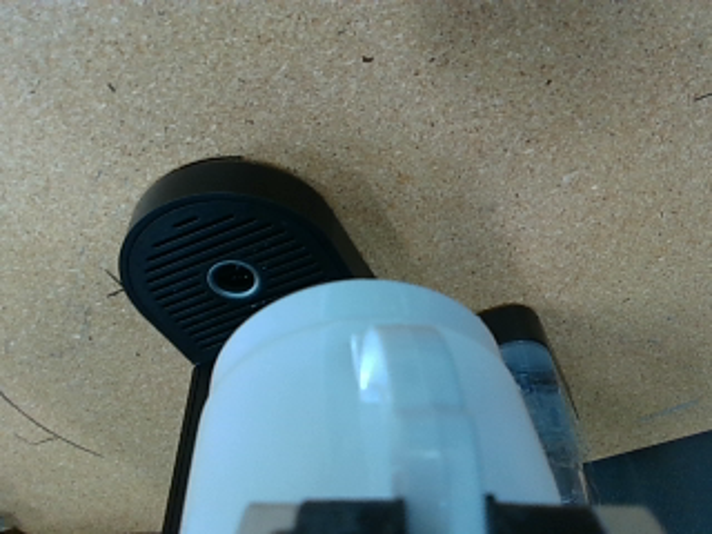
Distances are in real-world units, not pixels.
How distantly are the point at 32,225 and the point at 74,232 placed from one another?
0.02 meters

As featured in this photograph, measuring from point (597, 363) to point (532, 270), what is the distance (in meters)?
0.11

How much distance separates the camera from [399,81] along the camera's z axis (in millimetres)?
323

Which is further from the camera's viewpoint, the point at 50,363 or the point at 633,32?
the point at 50,363

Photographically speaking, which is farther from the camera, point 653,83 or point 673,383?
point 673,383

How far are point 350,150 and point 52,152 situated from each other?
0.15m

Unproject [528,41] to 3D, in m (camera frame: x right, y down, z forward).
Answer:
(0.073, -0.102, 0.311)

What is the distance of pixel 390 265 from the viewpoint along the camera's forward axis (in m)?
0.40

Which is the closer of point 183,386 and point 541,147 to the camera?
point 541,147

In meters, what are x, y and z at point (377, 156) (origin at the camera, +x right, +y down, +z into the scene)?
(0.005, -0.056, 0.351)

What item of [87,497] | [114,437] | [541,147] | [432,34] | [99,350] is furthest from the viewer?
[87,497]

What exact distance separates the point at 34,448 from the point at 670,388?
476mm

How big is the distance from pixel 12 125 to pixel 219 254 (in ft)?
0.38

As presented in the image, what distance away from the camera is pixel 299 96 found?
0.33m

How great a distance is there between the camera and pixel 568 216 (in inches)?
15.04

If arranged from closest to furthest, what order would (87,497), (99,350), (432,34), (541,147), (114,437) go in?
1. (432,34)
2. (541,147)
3. (99,350)
4. (114,437)
5. (87,497)

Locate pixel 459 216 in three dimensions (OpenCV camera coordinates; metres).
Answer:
(0.051, -0.027, 0.380)

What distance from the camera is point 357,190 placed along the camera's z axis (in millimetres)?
365

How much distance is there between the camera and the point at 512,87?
32.7 centimetres

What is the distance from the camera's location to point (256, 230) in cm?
34.4

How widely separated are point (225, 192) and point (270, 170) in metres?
0.03

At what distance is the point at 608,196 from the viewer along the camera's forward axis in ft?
1.23

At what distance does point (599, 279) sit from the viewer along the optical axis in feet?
1.37
